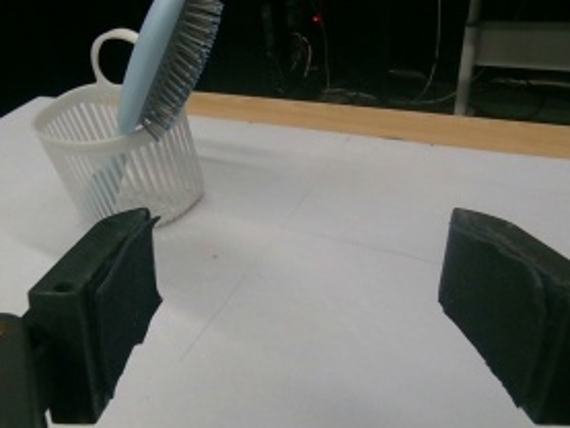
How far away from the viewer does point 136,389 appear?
0.258m

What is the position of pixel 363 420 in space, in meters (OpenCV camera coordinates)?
(0.040, 0.107, 0.229)

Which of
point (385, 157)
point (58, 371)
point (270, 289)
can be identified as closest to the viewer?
point (58, 371)

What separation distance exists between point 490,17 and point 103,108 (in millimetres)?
1507

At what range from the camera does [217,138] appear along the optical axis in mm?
492

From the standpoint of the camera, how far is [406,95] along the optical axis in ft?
6.205

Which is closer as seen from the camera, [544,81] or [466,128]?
[466,128]

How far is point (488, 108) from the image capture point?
1.843 m

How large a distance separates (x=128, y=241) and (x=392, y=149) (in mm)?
376

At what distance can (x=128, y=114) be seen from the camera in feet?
0.970

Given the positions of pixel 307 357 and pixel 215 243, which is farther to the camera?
pixel 215 243

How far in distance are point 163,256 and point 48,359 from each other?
0.951 ft

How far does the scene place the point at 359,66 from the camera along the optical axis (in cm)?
194.5

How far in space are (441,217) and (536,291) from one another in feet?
0.924

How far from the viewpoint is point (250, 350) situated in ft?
0.889

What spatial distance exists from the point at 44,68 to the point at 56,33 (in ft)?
0.357

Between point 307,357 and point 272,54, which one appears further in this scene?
point 272,54

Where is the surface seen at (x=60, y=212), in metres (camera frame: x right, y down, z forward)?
(-0.215, -0.001, 0.418)

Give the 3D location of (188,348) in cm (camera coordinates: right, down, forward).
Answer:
(-6.1, 8.5, 27.7)

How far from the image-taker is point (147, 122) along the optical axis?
0.311 meters

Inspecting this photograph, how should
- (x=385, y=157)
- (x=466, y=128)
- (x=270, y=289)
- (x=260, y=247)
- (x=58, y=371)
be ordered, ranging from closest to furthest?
(x=58, y=371), (x=270, y=289), (x=260, y=247), (x=385, y=157), (x=466, y=128)

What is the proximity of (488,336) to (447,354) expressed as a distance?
185 millimetres

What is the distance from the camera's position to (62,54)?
1301 mm
